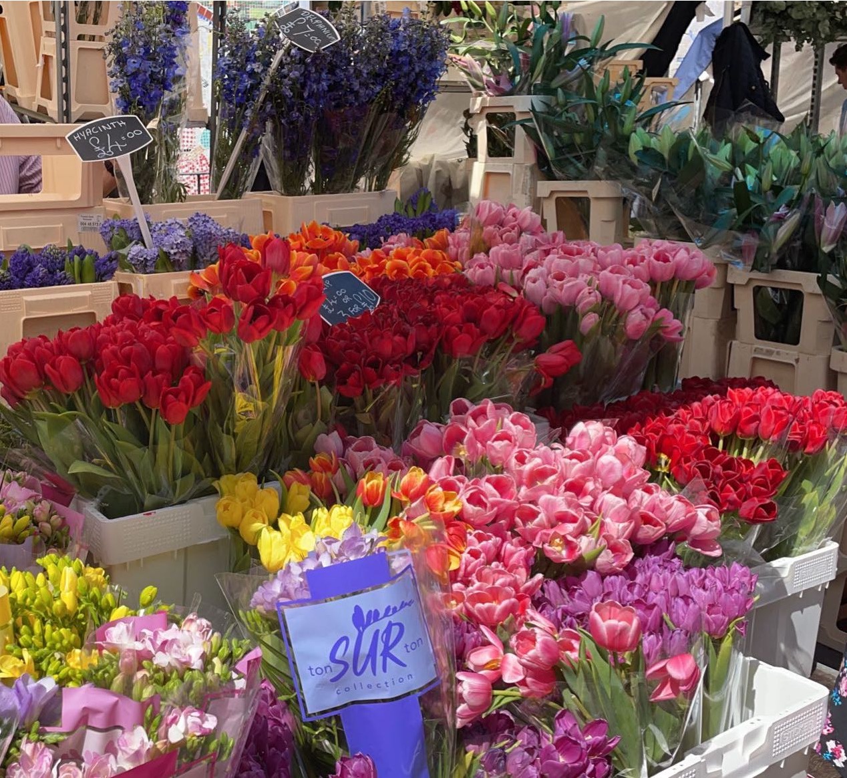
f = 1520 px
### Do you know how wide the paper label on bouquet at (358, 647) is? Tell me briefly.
Something like 0.19 m.

